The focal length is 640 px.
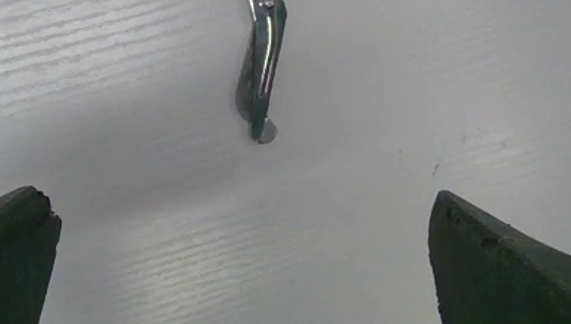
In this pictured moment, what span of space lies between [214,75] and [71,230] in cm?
8.1

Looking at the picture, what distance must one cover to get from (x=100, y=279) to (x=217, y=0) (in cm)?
11.8

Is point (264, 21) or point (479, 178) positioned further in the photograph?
point (479, 178)

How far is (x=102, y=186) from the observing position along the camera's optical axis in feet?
0.797

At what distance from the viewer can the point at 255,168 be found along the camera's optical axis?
260mm

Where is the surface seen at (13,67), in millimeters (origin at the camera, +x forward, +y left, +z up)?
(229, 100, 35)

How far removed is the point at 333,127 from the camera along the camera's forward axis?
26.9 cm

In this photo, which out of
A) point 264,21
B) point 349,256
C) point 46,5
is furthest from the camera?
point 349,256

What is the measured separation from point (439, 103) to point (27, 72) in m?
0.171

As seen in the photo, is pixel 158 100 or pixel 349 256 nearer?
pixel 158 100

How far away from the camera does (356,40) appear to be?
0.878ft

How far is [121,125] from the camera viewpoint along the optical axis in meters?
0.243

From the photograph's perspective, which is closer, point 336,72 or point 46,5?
point 46,5

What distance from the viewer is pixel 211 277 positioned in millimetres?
260

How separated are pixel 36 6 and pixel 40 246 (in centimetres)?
12.5

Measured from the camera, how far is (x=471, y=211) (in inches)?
5.01

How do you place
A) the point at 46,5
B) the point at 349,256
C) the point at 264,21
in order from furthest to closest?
the point at 349,256 > the point at 264,21 > the point at 46,5

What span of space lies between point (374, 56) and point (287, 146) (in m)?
0.054

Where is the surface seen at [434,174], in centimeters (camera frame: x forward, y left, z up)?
(28.5, -6.6, -0.5)

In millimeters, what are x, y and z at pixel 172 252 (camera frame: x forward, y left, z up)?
(254, 45, -36)

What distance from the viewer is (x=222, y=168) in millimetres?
256

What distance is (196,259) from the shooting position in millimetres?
257
